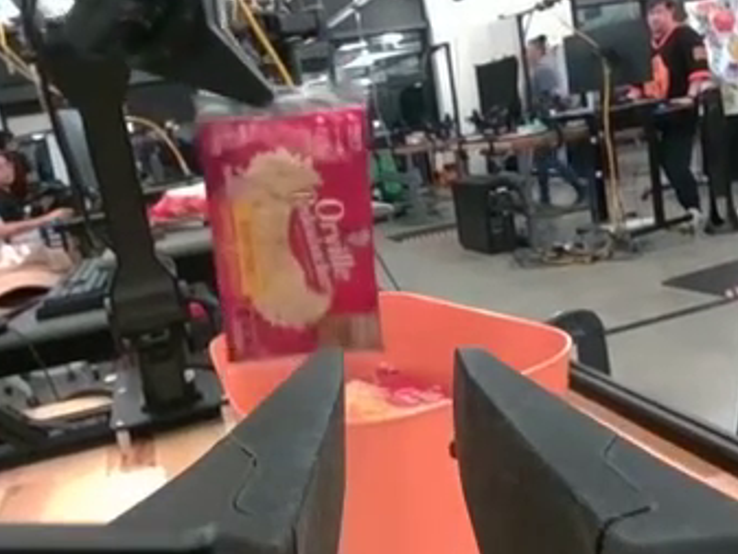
From the camera's point of view, is the surface at x=401, y=5 or the surface at x=261, y=228 farther away? Answer in JSON. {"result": "surface at x=401, y=5"}
From the camera's point of view, is the surface at x=255, y=86 or the surface at x=498, y=44 farther away? Answer in JSON. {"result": "surface at x=498, y=44"}
From the camera's point of view, is the surface at x=537, y=123 or the surface at x=386, y=454 farther away? Answer in JSON. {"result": "surface at x=537, y=123"}
